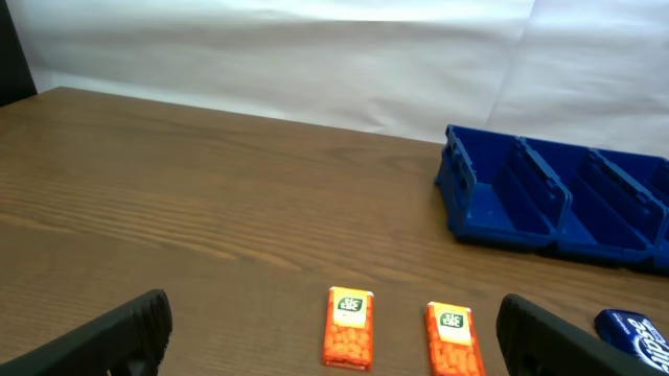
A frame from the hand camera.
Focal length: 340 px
**How long is a straight line from the fingertips to the orange box located at (349, 327)? I need it in centimetres. Leave out the unit.**
18.2

**In this wrist-cam shot, is the blue packet located at (625, 329) on the left or the right side of the fingers?**
right

**Is the blue packet located at (625, 329) still farther away than 30 cm along the line the tool tip is pointing?**
no

**In the tool frame, what's the up-or-down component of the offset to the blue packet located at (625, 329) from the tool axis? I need it in centimetres.**
down 15.2

